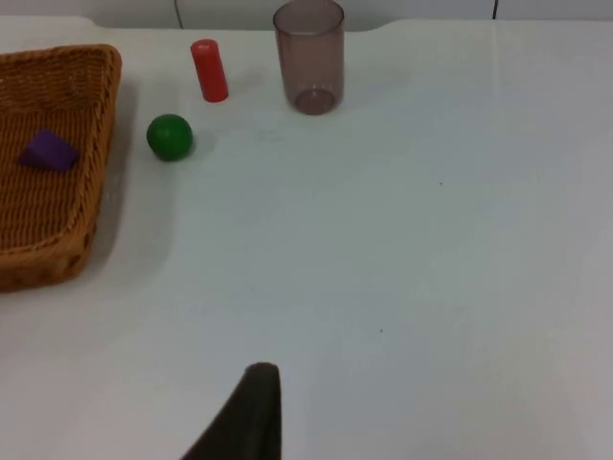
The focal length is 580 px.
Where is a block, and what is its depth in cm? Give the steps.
Location: (51, 152)
Opposite edges: (41, 168), (62, 139)
Apparent size = sqrt((62 - 41)^2 + (168 - 139)^2) = 36 px
Physical size: about 3.5 cm
Depth = focal length * physical size / apparent size = 580 * 3.5 / 36 = 56.4 cm
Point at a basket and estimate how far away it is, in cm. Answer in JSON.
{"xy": [101, 144], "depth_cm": 52.5}
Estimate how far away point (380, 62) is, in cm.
68.7
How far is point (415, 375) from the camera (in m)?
0.416
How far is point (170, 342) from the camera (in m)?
0.451
